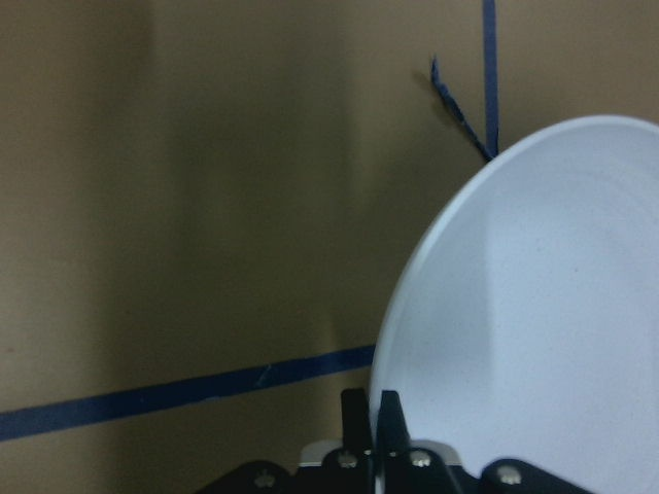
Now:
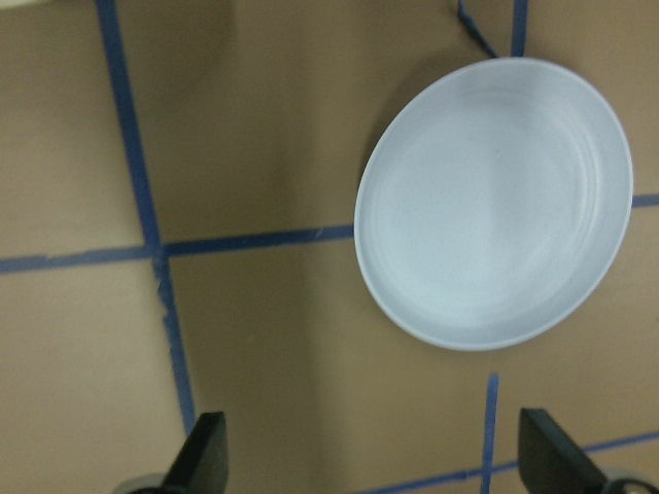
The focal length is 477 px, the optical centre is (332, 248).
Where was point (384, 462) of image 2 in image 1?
out of view
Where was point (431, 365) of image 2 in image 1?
out of view
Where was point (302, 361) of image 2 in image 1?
out of view
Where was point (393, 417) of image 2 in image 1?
out of view
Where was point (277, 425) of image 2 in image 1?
out of view
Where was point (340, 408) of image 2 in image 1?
out of view
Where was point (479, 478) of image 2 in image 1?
out of view
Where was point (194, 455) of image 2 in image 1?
on the gripper
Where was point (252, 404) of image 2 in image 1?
out of view
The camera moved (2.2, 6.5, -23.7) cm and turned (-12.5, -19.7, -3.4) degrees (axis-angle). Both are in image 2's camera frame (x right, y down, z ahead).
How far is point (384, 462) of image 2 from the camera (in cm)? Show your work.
In image 1: out of view, so can't triangulate
Depth: about 41.3 cm
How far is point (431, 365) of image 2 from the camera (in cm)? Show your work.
In image 1: out of view, so can't triangulate
Depth: about 39.2 cm
